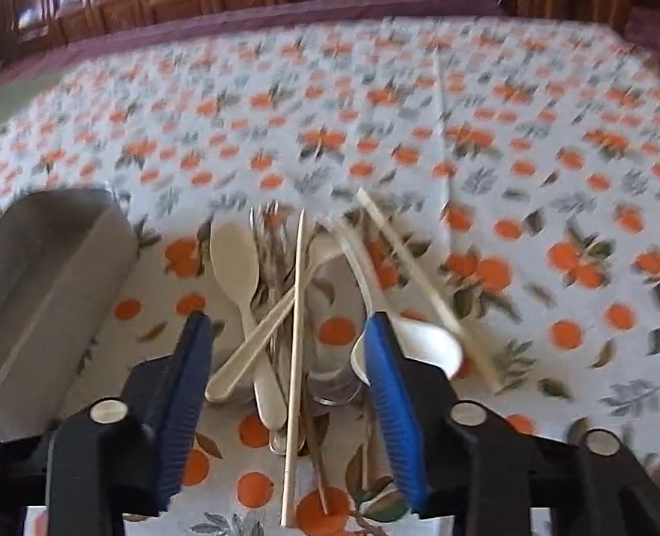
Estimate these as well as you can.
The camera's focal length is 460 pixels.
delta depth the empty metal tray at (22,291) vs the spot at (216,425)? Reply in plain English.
9 centimeters behind.

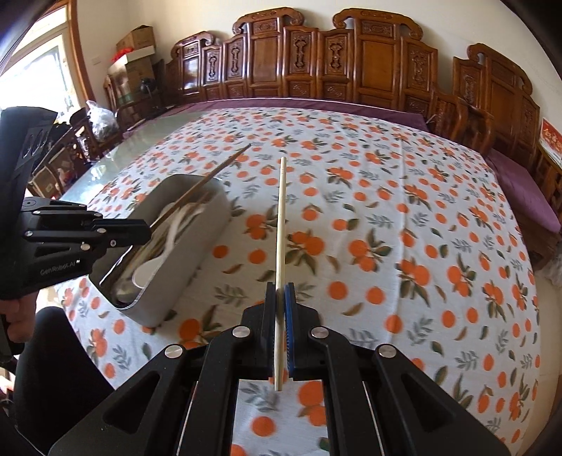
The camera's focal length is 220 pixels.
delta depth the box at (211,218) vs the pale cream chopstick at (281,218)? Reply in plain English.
9 centimeters behind.

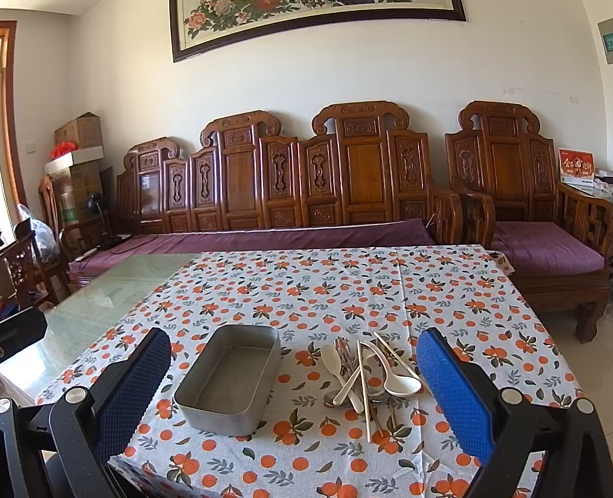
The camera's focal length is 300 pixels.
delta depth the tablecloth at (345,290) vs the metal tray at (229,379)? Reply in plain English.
26 centimeters behind.

